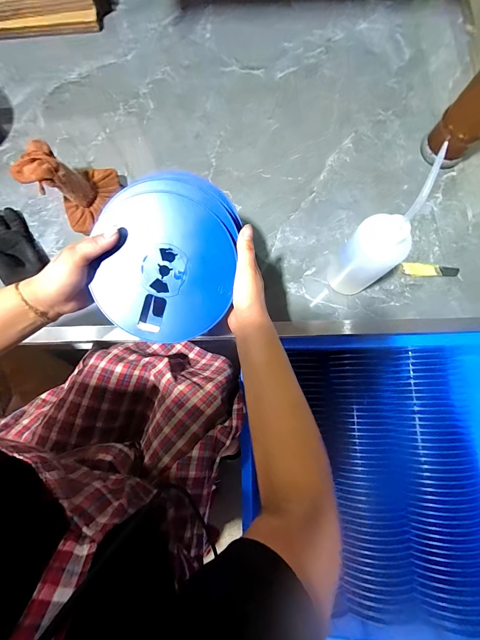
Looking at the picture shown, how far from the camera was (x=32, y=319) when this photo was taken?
12.56 inches

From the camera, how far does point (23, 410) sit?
530 mm

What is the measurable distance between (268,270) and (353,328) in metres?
0.18

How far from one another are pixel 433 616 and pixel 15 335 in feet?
2.38

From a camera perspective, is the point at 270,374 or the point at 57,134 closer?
the point at 270,374

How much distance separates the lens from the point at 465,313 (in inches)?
18.31

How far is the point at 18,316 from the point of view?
0.31 meters

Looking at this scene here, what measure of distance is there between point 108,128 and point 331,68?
0.46 meters

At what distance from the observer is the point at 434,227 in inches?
19.64

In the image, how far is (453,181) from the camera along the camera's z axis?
0.52m

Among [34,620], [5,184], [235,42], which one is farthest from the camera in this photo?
[235,42]

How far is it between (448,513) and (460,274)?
0.49 metres

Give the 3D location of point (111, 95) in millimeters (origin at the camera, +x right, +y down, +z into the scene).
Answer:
(-248, -431, 554)

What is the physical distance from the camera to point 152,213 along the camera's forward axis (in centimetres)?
32.5

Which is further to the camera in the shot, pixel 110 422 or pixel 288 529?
pixel 110 422

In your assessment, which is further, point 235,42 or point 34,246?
point 235,42

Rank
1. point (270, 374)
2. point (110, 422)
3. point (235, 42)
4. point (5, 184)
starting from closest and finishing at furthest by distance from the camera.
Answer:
1. point (270, 374)
2. point (110, 422)
3. point (5, 184)
4. point (235, 42)

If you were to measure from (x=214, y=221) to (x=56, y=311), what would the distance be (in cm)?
21.5

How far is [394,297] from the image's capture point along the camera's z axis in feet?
1.56

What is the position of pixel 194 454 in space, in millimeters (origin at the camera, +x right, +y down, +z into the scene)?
(-69, 205, 407)

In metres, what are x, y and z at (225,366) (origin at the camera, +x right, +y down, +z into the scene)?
(-0.026, 0.089, 0.508)

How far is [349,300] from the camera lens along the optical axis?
0.47 meters

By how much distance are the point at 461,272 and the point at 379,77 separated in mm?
432
